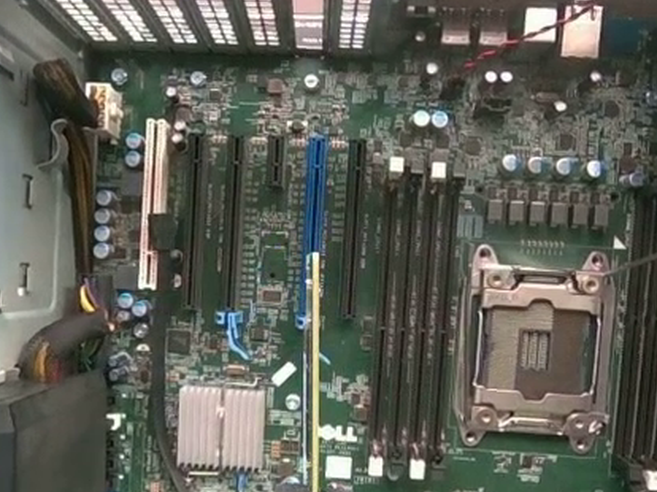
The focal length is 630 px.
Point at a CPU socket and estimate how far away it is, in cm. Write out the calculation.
Location: (537, 322)
Edges: (530, 432), (540, 269)
Apparent size = √((540 − 530)² + (432 − 269)²) = 163 px
True size ≈ 8.2 cm
Depth = focal length × true size / apparent size = 630 × 8.2 / 163 = 31.7 cm
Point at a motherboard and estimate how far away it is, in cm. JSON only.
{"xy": [497, 211], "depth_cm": 31.2}
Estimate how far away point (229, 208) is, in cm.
31.9
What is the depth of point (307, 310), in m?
0.321
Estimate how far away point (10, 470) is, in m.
0.218
